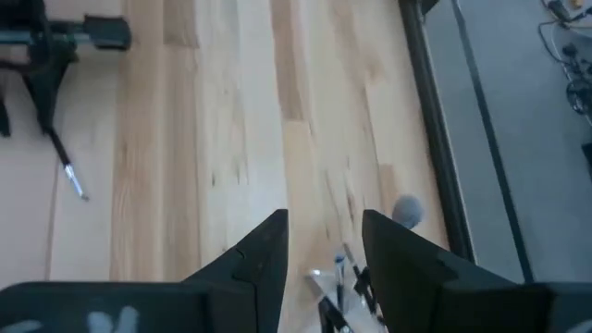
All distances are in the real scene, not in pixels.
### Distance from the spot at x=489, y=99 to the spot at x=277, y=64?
around 202.1 cm

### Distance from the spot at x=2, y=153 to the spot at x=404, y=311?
around 34.1 cm

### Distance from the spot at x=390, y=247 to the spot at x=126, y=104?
around 31.2 cm

